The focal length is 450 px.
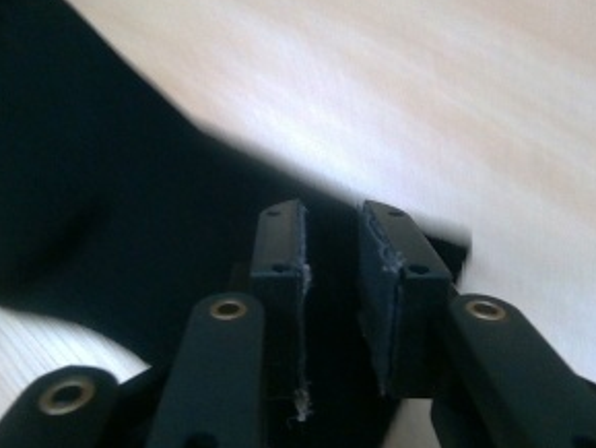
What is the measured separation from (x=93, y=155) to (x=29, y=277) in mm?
51

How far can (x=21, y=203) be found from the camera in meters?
0.16

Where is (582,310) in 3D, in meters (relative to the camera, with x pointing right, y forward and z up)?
(0.081, 0.130, -0.025)

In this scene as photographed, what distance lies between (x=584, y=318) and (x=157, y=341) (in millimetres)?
119

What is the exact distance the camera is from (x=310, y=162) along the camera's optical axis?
16.0 centimetres

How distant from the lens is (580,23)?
0.591ft

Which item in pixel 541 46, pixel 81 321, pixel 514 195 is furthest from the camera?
pixel 541 46

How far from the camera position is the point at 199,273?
0.13 meters

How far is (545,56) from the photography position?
174mm

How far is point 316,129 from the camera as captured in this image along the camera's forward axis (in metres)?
0.17

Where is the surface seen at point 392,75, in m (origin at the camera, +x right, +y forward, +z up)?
(0.037, 0.176, 0.058)

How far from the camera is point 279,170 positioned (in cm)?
15.8

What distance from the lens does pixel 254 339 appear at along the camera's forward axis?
0.212 ft

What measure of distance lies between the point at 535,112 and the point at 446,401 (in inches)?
5.21

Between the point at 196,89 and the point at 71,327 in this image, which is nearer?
the point at 71,327

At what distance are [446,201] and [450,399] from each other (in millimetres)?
94

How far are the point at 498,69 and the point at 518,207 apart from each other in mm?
60

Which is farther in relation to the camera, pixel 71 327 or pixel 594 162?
pixel 594 162

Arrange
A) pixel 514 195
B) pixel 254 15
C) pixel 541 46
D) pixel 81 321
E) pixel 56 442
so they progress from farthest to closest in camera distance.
pixel 254 15
pixel 541 46
pixel 514 195
pixel 81 321
pixel 56 442

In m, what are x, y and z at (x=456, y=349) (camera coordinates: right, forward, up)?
(0.023, 0.065, -0.018)

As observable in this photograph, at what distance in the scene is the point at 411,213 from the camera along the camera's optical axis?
0.15m

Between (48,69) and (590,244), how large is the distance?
214 millimetres

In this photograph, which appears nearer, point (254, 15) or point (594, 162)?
point (594, 162)
